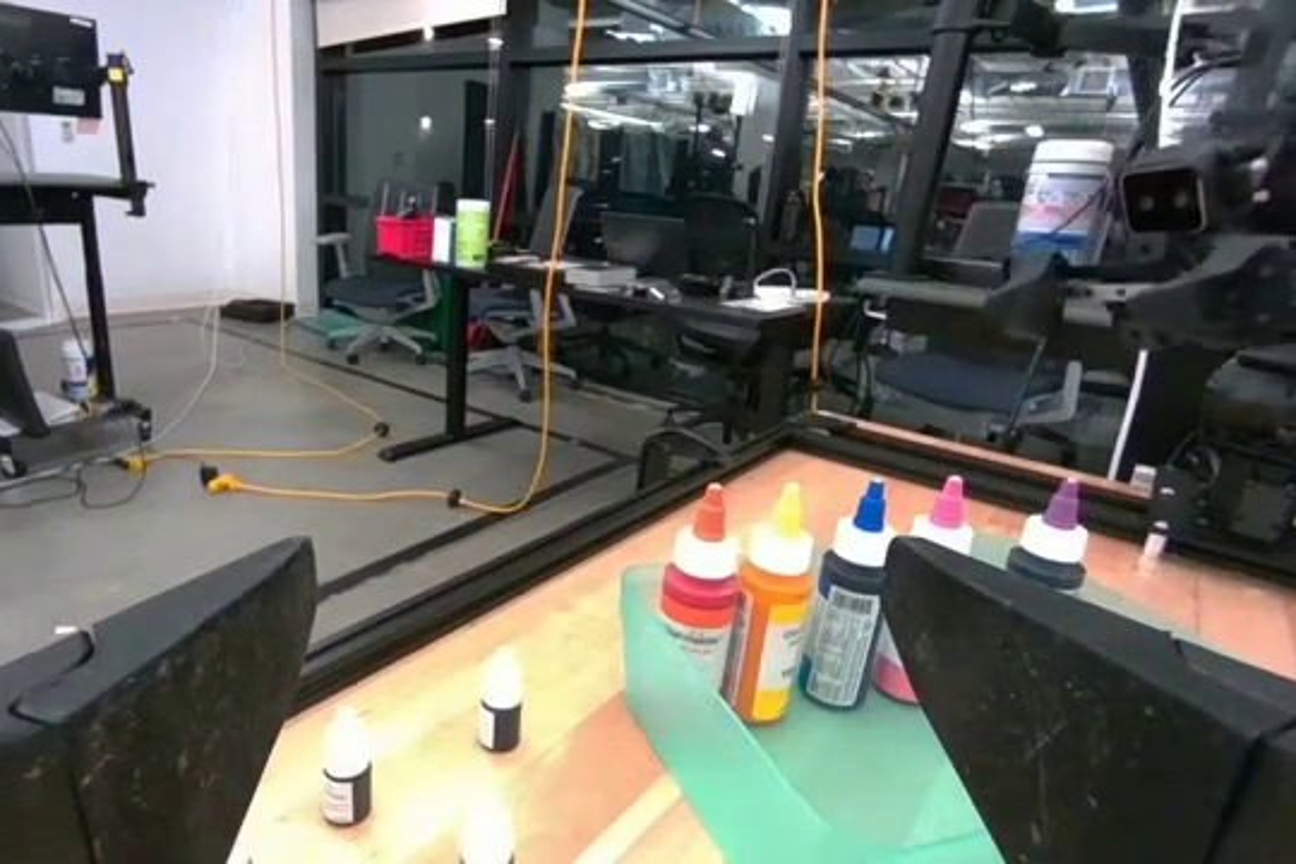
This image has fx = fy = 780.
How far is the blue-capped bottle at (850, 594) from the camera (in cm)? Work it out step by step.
Physical span ~ 11.6 cm
Edge pixels: (830, 707), (872, 480)
Span in pixels = sqrt((872 - 830)**2 + (707 - 480)**2) = 231 px
Depth = focal length * physical span / span in pixels = 780 * 11.6 / 231 = 39.2 cm
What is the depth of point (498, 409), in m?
3.467
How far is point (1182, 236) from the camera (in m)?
0.467
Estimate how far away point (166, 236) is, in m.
4.040
